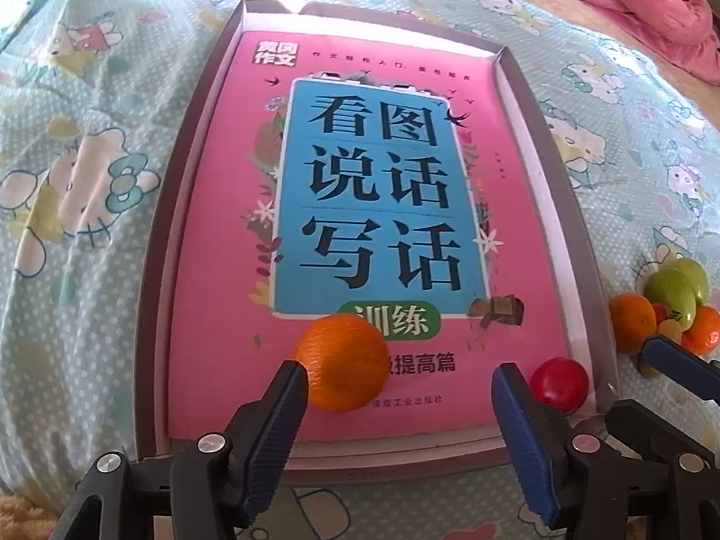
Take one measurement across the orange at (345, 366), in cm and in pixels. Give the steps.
Real size ≈ 3.8 cm
Endpoints: (328, 316), (359, 408)
Size in the image = √((359 − 328)² + (408 − 316)²) = 97 px
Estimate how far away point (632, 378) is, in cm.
22.4
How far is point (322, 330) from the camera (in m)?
0.14
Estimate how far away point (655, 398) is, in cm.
22.1
